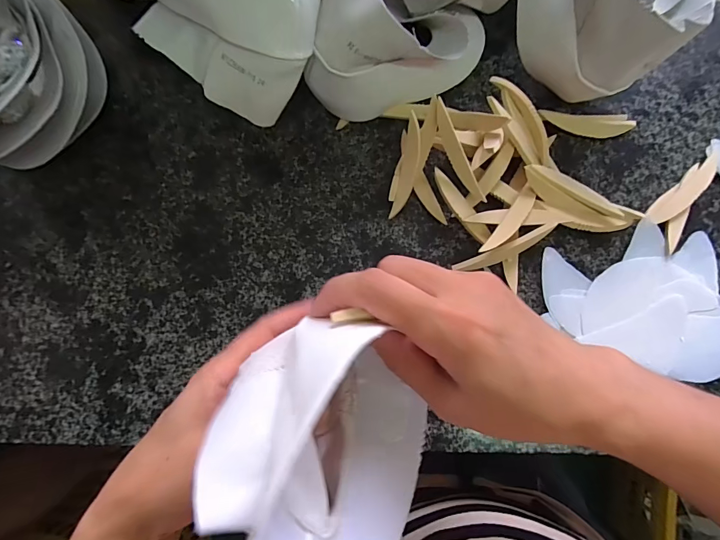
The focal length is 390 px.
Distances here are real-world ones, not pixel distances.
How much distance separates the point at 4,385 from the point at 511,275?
0.40 m

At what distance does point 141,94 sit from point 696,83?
0.47 metres

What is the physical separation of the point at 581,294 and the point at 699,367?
0.323ft

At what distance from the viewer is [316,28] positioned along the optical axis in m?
0.26

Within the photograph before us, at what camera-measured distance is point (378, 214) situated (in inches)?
12.61

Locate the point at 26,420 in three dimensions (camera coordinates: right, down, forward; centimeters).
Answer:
(-25.0, 11.4, 30.4)

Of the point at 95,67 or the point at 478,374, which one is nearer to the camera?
the point at 478,374

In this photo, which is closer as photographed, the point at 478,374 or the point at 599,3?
the point at 478,374

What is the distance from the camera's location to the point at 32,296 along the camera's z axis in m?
0.32

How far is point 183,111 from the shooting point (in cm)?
34.2

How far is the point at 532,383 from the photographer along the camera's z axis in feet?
0.56

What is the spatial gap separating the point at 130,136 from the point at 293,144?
0.14 m

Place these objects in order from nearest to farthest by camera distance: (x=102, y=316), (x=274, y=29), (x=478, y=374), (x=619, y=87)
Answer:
(x=478, y=374) → (x=274, y=29) → (x=619, y=87) → (x=102, y=316)

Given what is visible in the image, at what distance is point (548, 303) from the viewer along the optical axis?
29.2cm

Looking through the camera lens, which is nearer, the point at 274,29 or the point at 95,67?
the point at 274,29

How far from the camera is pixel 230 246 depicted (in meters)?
0.32

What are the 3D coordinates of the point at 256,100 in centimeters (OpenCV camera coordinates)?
(-6.7, -11.1, 26.4)

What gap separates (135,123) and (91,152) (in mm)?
43

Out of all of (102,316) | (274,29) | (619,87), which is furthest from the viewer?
(102,316)

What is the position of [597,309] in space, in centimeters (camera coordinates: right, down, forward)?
(18.2, 3.0, 29.1)

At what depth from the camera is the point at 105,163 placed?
0.34m

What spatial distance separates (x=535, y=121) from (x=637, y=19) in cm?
8.1

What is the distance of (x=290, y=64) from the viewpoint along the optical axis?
0.25 meters
